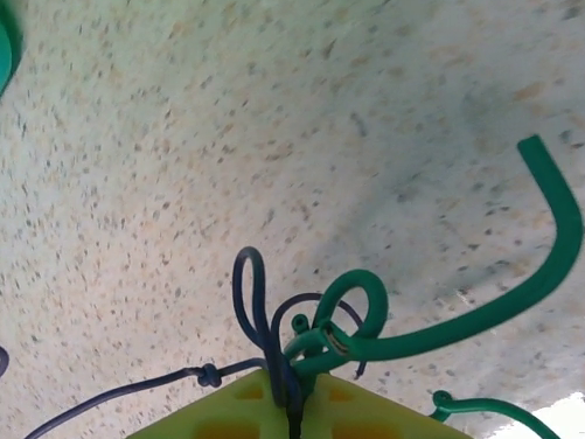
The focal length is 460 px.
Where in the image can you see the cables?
[320,339]

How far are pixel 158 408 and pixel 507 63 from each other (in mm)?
183

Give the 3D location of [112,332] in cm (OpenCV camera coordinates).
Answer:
(-7.9, 4.9, 19.8)

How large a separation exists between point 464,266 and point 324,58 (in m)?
0.074

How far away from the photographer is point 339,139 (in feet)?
0.459

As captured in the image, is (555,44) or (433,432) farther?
(555,44)

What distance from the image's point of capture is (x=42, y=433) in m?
0.234

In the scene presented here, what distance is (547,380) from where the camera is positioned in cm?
12.6

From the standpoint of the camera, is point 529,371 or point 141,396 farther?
point 141,396

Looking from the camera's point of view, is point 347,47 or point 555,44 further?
point 347,47

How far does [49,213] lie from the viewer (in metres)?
0.202

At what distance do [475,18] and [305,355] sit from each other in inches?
3.77

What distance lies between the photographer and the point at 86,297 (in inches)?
7.92

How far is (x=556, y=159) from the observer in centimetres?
11.7

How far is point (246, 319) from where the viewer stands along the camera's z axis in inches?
6.44

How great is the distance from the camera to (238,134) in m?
0.155

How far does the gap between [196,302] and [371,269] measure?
0.071 metres

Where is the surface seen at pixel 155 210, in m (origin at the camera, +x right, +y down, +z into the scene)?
(-0.053, -0.003, 0.176)
